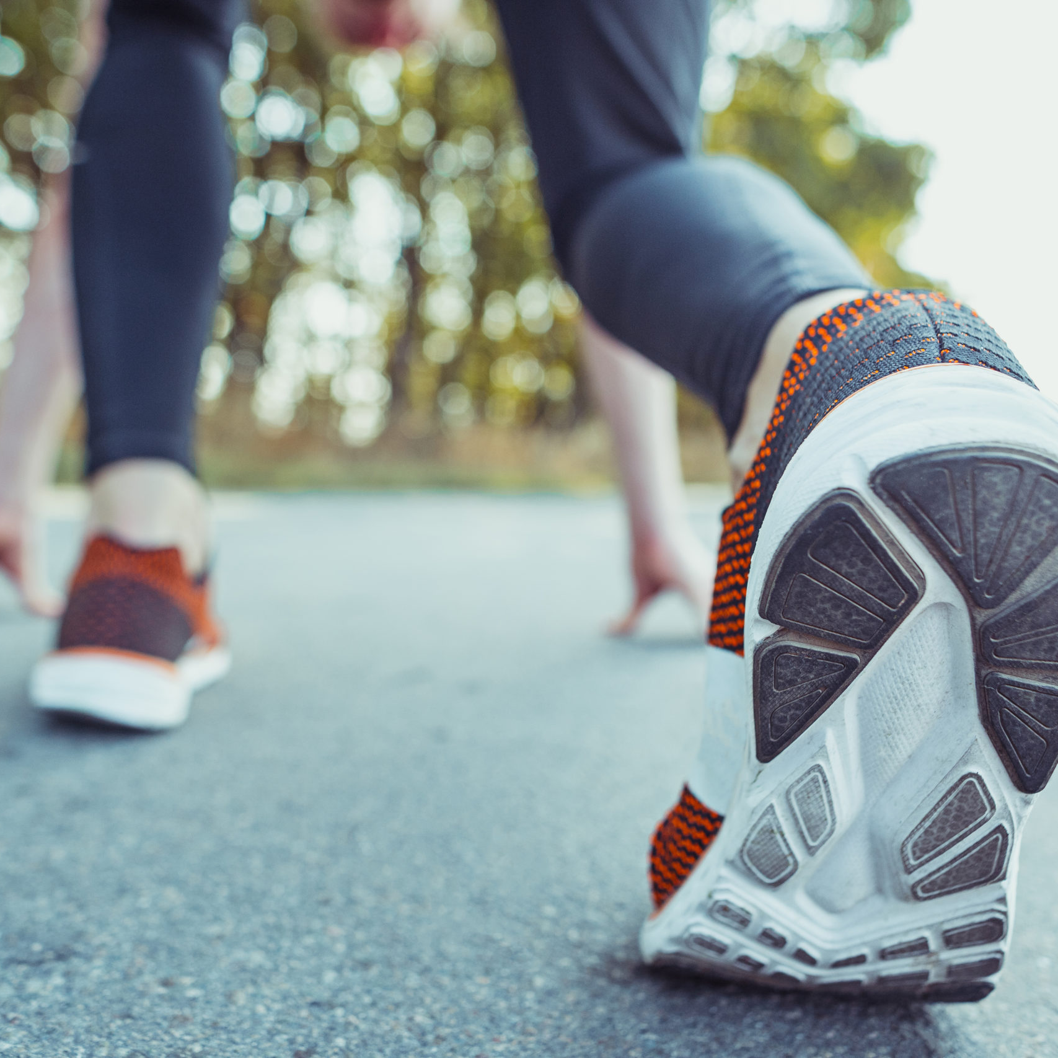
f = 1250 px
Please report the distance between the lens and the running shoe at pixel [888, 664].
39 cm
